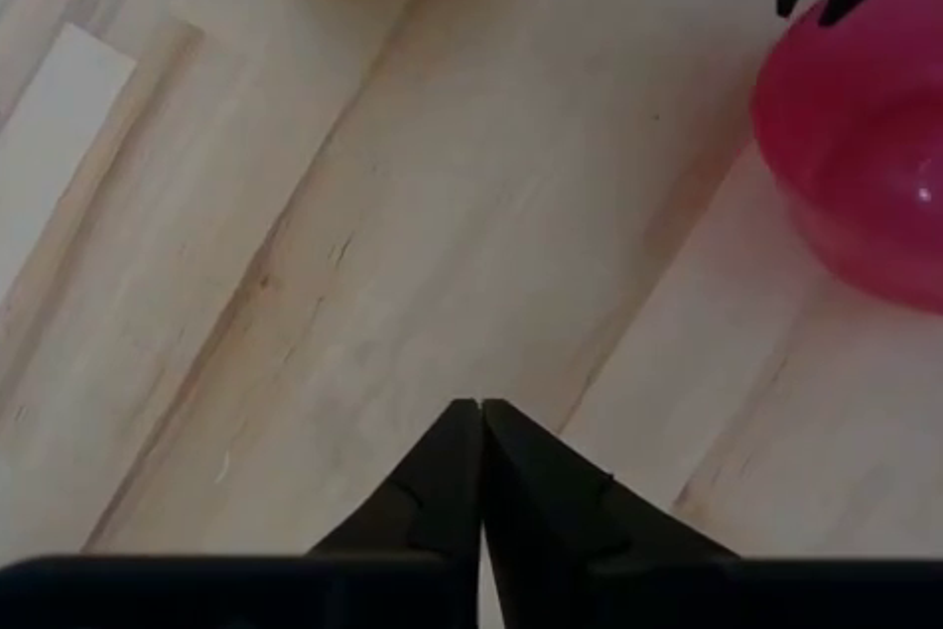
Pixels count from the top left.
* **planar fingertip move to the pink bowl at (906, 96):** Right by 15.3 centimeters, then up by 5.4 centimeters
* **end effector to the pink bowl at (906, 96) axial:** 13.5 centimeters
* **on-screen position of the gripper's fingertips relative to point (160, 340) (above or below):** Below
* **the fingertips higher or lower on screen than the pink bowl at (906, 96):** Lower
